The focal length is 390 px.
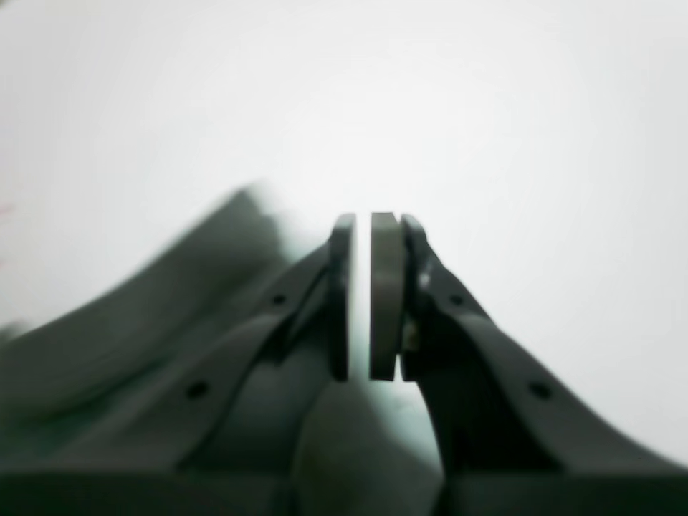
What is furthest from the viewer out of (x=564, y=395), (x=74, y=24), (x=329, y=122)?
(x=74, y=24)

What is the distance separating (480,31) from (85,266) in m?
0.253

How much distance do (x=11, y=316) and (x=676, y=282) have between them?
35.8 centimetres

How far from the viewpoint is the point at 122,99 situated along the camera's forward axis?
266 millimetres

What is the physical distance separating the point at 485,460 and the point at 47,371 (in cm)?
26.0

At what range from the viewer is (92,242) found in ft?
0.812

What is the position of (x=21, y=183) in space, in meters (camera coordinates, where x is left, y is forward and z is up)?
(0.226, 0.290, 0.052)

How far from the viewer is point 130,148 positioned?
0.252m

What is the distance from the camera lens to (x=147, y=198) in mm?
237

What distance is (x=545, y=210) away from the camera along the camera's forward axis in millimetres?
147

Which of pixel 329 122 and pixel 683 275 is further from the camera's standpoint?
pixel 329 122

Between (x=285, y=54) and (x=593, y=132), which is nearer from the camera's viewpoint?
(x=593, y=132)

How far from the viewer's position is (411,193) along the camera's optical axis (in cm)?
17.1

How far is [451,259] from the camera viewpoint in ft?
0.517

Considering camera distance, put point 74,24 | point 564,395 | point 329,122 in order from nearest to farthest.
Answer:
point 564,395 < point 329,122 < point 74,24

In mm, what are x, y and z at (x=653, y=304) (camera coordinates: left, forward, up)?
(-107, 126, -16)

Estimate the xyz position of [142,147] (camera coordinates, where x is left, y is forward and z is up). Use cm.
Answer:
(12.2, 24.7, 6.7)

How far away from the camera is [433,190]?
0.548ft

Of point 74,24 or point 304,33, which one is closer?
point 304,33

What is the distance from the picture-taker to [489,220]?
0.508ft

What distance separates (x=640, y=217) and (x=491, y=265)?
55 mm

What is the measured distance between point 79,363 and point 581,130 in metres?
0.274

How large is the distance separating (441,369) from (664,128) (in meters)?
0.131
